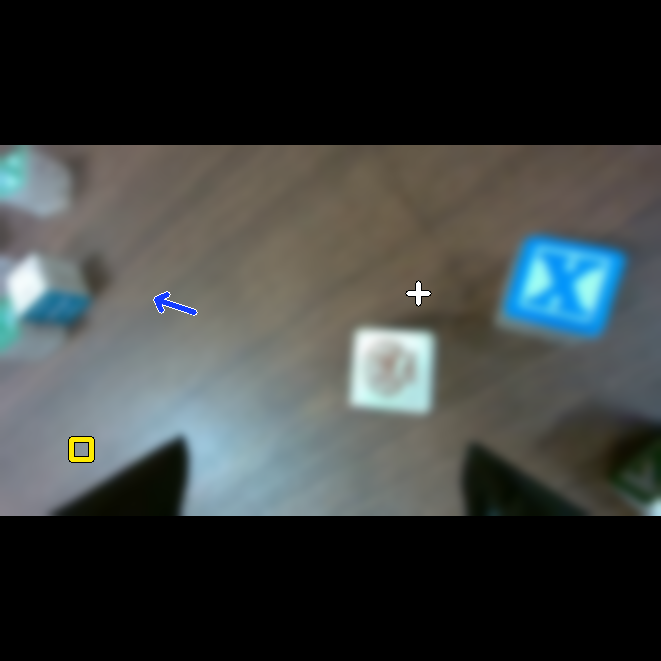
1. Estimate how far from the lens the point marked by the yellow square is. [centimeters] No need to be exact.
22 centimetres.
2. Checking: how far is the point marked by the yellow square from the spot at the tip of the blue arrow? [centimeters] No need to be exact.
11 centimetres.
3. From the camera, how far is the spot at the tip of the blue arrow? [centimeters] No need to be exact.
22 centimetres.
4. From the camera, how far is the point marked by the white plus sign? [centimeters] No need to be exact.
16 centimetres.
